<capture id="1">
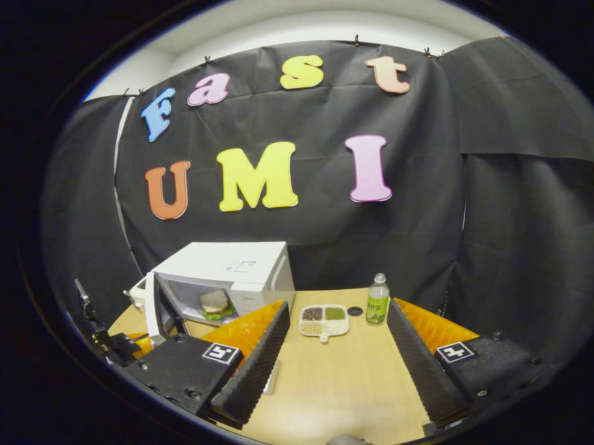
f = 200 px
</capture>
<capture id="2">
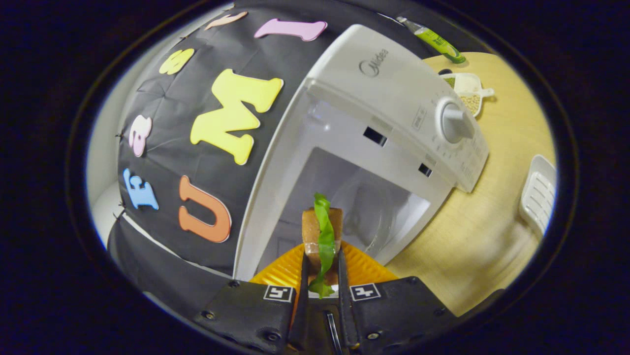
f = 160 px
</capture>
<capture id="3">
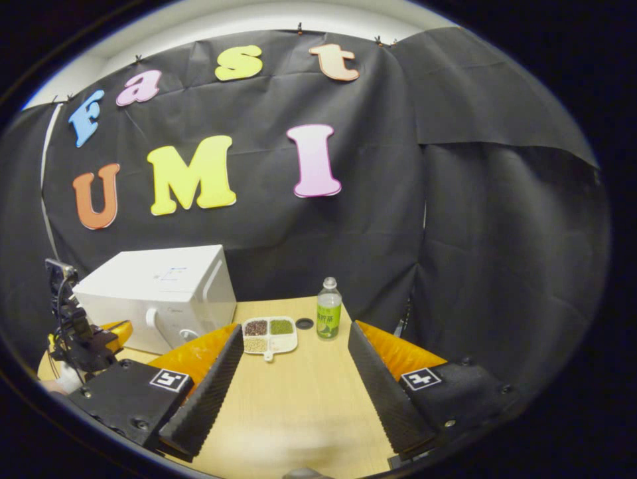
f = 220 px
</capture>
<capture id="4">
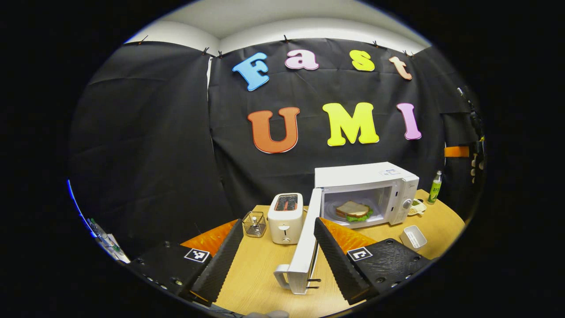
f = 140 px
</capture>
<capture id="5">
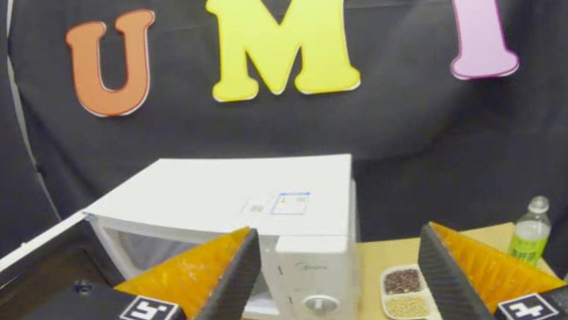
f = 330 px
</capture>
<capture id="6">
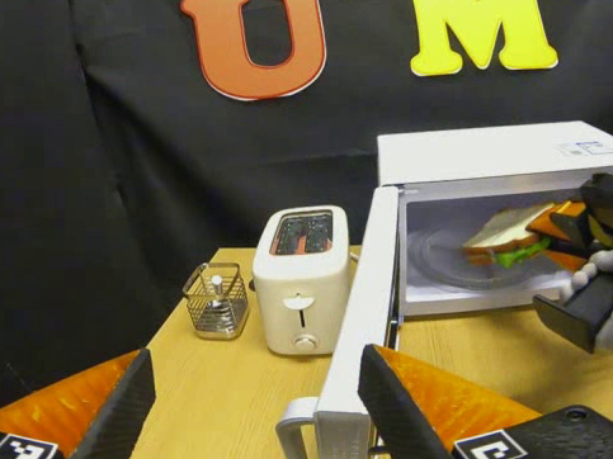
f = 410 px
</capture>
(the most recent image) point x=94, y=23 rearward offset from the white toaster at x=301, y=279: 20.8 cm
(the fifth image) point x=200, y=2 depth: 67.9 cm
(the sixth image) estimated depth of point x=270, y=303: 49.2 cm
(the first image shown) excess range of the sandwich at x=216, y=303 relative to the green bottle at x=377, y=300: 14.8 cm
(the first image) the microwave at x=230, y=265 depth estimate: 53.5 cm
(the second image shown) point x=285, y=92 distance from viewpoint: 43.8 cm
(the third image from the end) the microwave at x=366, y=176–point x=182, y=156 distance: 86.9 cm
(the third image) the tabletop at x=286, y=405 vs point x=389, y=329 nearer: The tabletop at x=286, y=405
